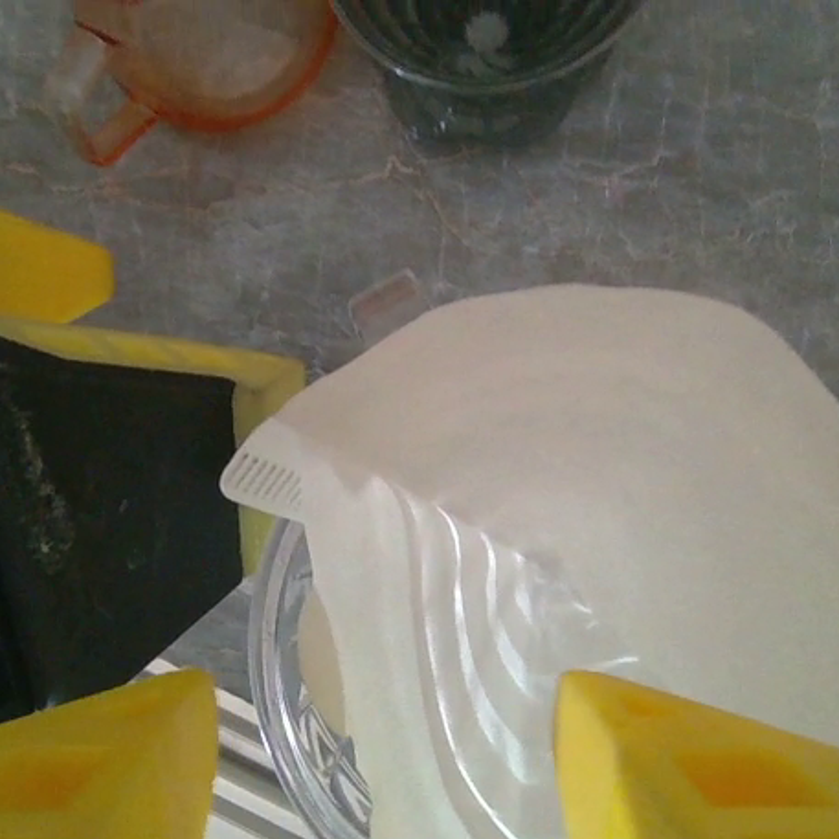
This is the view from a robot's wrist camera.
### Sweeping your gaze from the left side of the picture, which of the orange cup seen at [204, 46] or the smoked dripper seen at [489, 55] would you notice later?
the smoked dripper

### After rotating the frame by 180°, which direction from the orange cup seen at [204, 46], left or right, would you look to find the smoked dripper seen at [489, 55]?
left

